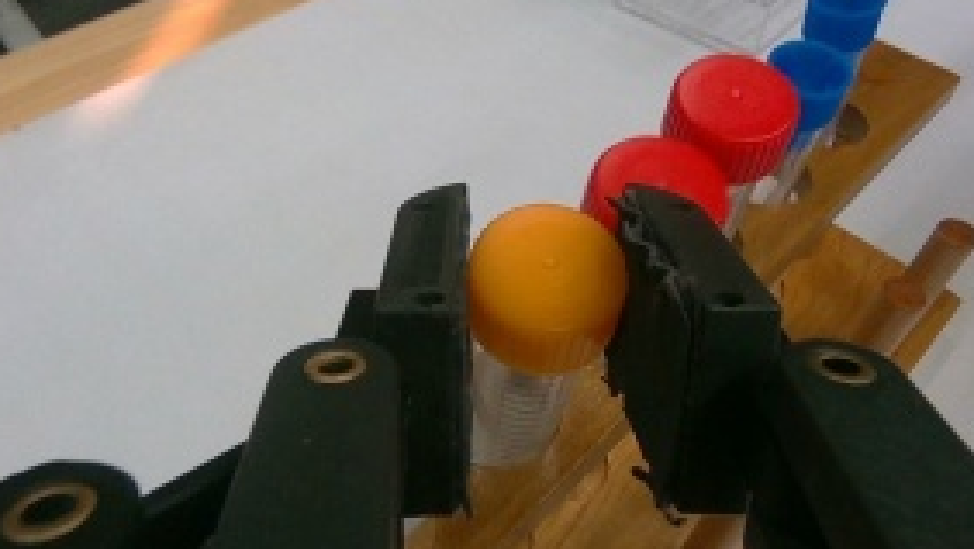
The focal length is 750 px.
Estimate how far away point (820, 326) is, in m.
0.234
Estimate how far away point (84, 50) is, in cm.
40.3
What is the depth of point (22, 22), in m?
1.473
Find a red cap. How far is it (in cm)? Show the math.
Location: (733, 98)
Edges: (681, 73), (785, 147)
Apparent span = √((785 - 681)² + (147 - 73)²) = 128 px
Physical span ≈ 2.1 cm
Distance from the camera = focal length · physical span / apparent span = 750 · 2.1 / 128 = 12.3 cm
